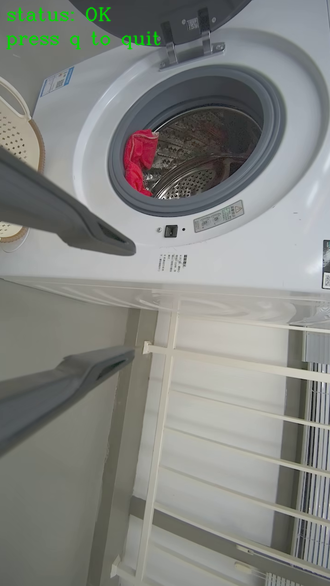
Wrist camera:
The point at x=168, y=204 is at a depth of 15.9 inches.
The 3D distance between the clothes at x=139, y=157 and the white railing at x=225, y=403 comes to 44.5 inches.
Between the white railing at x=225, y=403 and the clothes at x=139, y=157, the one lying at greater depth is the white railing.
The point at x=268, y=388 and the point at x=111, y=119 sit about 52.1 inches from each other.
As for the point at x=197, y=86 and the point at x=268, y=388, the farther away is the point at x=268, y=388.
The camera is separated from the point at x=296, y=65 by 15.3 inches.
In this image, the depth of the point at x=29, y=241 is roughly 19.0 inches.
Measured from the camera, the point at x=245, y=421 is 47.2 inches away.
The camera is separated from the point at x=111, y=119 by 19.7 inches.
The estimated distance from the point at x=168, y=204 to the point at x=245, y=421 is 47.8 inches.
